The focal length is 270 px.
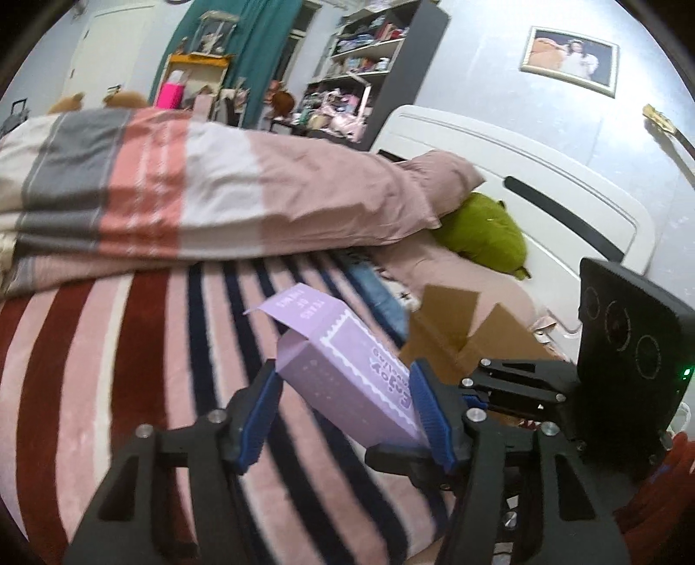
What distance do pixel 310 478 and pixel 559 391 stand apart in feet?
0.786

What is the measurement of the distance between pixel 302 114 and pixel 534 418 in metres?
1.869

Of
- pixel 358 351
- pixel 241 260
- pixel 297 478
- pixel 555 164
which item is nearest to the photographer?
pixel 358 351

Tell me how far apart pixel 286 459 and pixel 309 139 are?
67.8 centimetres

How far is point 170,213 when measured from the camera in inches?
14.60

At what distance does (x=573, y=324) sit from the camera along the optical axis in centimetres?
59.8

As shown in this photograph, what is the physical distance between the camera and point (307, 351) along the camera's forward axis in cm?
9.4

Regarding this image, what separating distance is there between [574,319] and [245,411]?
90.2 cm

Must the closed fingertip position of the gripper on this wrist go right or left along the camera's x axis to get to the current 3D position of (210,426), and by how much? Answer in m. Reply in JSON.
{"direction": "left", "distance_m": 0.043}

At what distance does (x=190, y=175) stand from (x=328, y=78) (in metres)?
2.164

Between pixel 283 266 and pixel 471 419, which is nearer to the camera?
pixel 471 419

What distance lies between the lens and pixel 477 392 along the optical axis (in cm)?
13.0

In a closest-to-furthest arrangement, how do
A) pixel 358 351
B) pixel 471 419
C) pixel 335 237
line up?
pixel 471 419
pixel 358 351
pixel 335 237

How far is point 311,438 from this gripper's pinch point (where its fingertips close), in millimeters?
194

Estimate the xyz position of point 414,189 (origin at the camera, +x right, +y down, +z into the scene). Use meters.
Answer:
(0.169, -0.260, 0.610)

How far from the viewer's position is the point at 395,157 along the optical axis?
49.78 inches

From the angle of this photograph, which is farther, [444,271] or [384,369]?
[444,271]

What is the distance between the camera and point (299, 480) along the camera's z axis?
0.725ft

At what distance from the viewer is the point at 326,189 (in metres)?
0.545

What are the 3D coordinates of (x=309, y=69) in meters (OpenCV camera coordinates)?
(-0.394, -2.364, 2.041)

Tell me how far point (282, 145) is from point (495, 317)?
583 mm

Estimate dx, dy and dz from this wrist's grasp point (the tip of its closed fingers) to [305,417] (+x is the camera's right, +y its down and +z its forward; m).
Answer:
(-0.048, 0.112, 0.160)

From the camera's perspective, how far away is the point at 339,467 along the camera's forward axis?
248 mm

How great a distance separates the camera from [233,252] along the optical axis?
18.20 inches

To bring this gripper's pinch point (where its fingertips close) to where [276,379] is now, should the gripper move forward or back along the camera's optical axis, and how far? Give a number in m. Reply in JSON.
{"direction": "back", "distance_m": 0.027}

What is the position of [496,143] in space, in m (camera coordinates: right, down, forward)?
(0.597, -0.602, 0.814)

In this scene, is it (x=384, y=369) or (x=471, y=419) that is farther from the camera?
(x=384, y=369)
